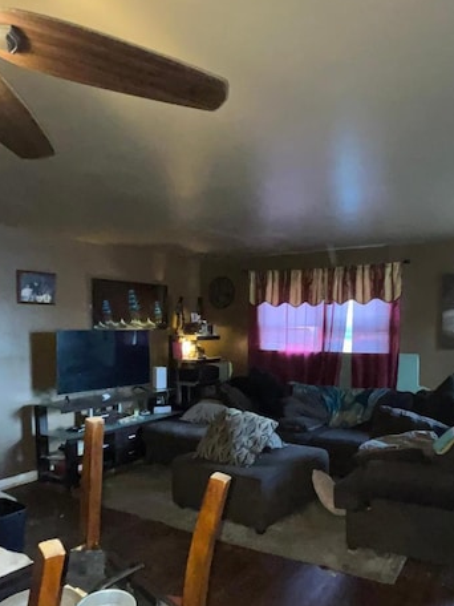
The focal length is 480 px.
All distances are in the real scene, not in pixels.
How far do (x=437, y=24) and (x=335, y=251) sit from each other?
14.4 ft

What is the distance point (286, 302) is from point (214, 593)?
12.9 feet

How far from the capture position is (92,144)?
8.27 feet

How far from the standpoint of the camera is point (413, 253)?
518 centimetres

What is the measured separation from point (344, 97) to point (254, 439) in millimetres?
2503

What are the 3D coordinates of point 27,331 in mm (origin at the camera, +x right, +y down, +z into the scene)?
(-1832, 294, 4804)

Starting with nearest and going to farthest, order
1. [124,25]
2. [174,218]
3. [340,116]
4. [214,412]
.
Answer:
1. [124,25]
2. [340,116]
3. [174,218]
4. [214,412]

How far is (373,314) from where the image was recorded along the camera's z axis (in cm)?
538

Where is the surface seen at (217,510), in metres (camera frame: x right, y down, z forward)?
(-0.02, 0.43, 0.97)

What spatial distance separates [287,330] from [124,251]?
217cm

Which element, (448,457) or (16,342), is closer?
(448,457)

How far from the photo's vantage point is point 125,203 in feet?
12.1

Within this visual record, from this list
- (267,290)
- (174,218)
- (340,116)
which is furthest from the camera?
(267,290)

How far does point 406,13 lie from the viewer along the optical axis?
1385mm

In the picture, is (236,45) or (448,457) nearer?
(236,45)

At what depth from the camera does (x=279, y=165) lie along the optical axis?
2.70 metres

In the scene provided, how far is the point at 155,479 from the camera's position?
178 inches

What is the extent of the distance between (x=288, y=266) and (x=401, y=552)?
3.97m

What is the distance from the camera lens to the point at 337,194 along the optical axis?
327 centimetres

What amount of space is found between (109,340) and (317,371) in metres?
2.41

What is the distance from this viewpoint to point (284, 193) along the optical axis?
3267mm

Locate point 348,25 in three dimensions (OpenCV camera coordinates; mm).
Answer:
(374, -824, 1458)

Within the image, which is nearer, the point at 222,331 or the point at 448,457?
the point at 448,457
